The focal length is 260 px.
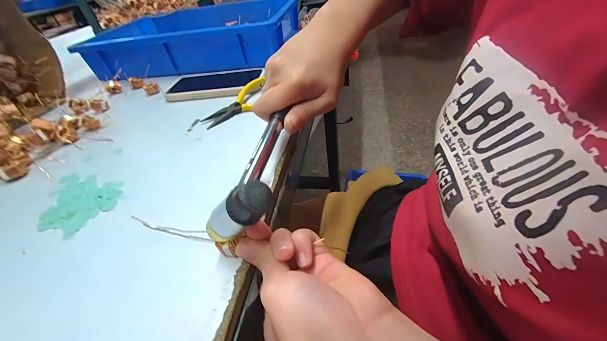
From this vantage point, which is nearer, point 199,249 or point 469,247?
point 469,247

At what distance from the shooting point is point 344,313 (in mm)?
133

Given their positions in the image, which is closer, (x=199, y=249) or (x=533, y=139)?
(x=533, y=139)

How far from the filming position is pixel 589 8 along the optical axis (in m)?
0.13

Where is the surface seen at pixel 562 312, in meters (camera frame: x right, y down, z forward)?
(0.096, 0.053, 0.097)

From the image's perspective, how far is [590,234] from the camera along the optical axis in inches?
3.62

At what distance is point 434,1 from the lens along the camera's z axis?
1.034 ft

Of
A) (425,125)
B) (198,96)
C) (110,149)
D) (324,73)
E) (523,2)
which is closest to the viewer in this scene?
(523,2)

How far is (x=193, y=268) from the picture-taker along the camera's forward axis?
0.19m

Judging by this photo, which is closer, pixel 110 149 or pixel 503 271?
pixel 503 271

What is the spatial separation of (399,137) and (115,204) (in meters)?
1.49

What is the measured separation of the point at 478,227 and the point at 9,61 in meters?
0.66

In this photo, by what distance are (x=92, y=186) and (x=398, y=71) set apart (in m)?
2.08

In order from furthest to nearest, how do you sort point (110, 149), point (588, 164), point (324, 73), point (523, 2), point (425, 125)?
point (425, 125) → point (110, 149) → point (324, 73) → point (523, 2) → point (588, 164)

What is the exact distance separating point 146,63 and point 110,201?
1.164 feet

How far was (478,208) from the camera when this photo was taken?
0.14 m

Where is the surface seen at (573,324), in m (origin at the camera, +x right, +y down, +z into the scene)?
(0.096, 0.055, 0.093)

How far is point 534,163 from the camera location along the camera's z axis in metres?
0.13

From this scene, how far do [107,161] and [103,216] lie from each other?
0.317 feet

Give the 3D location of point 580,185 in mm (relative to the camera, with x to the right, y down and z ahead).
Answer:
(112, 6, 106)

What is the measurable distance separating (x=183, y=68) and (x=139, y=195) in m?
0.37

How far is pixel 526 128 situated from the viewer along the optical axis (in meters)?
0.15

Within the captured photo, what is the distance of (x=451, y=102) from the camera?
0.19 meters
